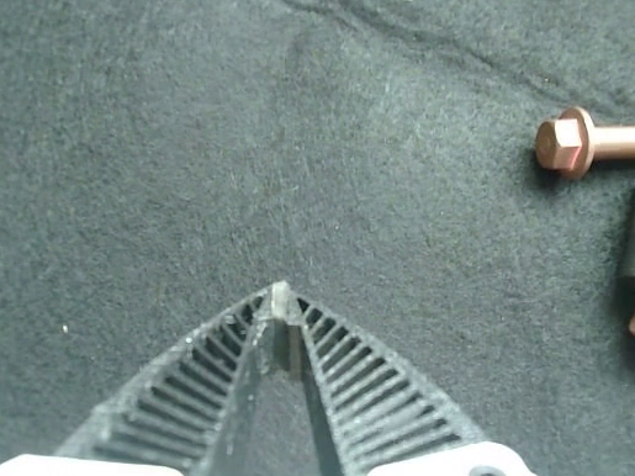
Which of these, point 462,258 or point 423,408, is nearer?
point 423,408

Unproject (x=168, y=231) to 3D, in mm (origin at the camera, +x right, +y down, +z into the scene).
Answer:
(-41, -2, 156)

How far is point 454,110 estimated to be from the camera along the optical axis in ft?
0.54

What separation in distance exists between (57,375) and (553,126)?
0.476 ft

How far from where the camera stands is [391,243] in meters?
0.15

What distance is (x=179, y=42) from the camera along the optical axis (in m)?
0.17

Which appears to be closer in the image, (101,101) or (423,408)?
(423,408)

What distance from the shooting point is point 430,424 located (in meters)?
0.09

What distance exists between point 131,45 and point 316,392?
0.12m

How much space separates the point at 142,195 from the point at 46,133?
1.34 inches

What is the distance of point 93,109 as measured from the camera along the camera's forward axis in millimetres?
164

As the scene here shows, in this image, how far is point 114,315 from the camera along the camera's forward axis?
0.493 ft

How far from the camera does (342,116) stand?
0.536ft

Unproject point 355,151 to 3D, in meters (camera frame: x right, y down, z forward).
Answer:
(0.011, -0.025, 0.161)

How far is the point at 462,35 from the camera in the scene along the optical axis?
170 millimetres

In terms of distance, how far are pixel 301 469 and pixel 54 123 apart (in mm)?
117

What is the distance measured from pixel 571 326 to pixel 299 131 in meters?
0.09

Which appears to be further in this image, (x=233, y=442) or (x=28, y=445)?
(x=28, y=445)

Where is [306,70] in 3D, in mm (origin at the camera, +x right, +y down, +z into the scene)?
(-3, -50, 167)

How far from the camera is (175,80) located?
166 millimetres

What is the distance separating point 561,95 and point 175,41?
0.384 feet
